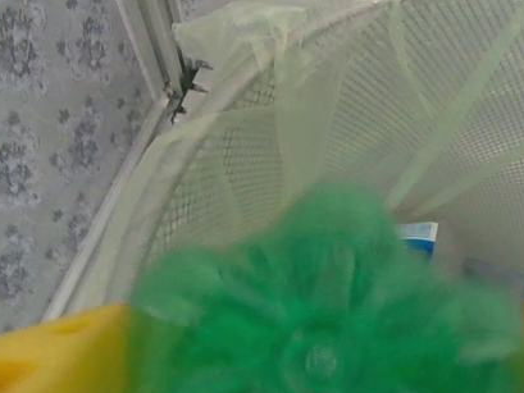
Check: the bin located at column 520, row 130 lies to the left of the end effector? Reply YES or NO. NO
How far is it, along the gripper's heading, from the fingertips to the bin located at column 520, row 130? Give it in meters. The bin located at column 520, row 130 is 0.17m ahead.
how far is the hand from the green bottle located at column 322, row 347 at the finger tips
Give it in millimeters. It's 9mm.
